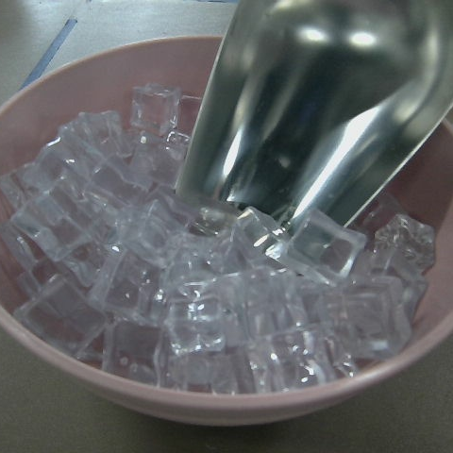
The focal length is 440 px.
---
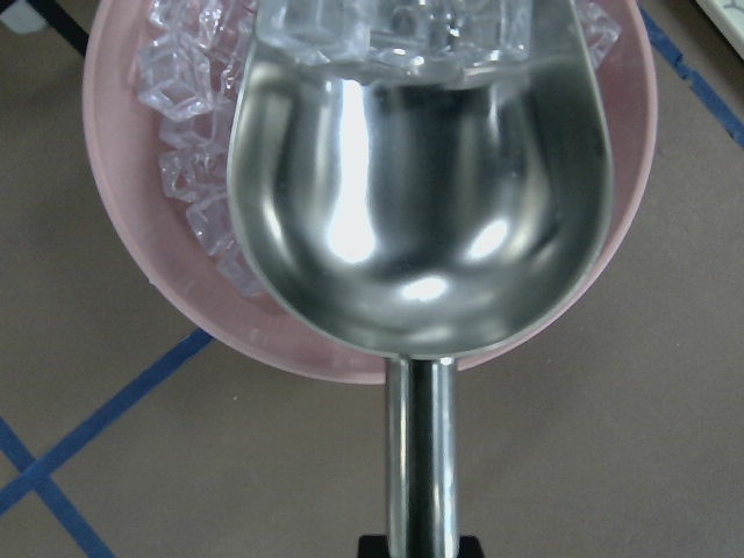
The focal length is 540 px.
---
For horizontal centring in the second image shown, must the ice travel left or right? Right.
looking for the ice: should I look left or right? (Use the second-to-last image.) Left.
